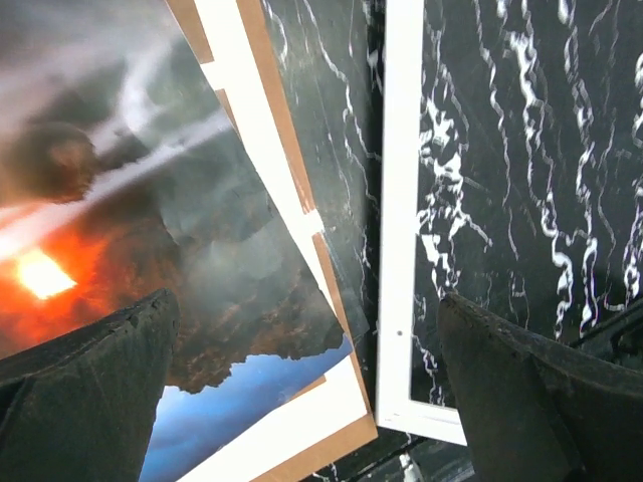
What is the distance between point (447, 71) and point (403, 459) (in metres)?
0.355

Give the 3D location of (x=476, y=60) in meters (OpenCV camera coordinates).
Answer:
(0.126, -0.147, 0.354)

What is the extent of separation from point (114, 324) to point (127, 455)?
3.3cm

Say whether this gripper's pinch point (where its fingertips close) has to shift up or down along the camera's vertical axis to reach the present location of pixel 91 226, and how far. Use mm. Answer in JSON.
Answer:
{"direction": "up", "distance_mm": 28}

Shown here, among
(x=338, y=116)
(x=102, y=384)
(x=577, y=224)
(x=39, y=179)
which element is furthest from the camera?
(x=577, y=224)

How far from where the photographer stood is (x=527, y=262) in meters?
0.428

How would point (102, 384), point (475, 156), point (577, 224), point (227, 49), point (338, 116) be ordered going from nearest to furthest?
point (102, 384)
point (227, 49)
point (338, 116)
point (475, 156)
point (577, 224)

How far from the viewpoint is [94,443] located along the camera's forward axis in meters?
0.091

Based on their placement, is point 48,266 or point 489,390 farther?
point 48,266

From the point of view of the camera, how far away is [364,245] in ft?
1.145

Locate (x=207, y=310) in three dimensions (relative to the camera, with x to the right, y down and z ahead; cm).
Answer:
(-8.0, 4.9, 30.4)

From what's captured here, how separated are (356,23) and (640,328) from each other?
0.490 m

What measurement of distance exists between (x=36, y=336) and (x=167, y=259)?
0.299 ft

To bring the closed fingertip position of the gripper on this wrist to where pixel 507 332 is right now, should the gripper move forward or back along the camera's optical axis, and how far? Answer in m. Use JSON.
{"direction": "back", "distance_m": 0.047}

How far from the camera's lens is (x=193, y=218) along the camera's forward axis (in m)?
0.287

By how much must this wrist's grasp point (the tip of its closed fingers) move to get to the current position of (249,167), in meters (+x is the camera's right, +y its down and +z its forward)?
(-0.044, -0.069, 0.146)

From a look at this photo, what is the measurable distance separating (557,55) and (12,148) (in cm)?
42.6

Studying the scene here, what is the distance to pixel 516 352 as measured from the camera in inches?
3.62

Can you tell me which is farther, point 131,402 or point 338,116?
point 338,116

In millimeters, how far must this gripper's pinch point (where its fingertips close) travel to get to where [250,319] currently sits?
180

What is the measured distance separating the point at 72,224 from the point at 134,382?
186mm

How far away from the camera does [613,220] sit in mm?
467

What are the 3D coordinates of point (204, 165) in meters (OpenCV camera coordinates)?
(-0.077, -0.050, 0.283)

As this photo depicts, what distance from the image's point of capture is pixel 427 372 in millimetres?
405

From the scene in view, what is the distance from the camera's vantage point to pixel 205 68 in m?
0.271

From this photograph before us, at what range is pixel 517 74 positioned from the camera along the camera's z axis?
374mm

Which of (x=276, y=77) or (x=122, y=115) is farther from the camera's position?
(x=276, y=77)
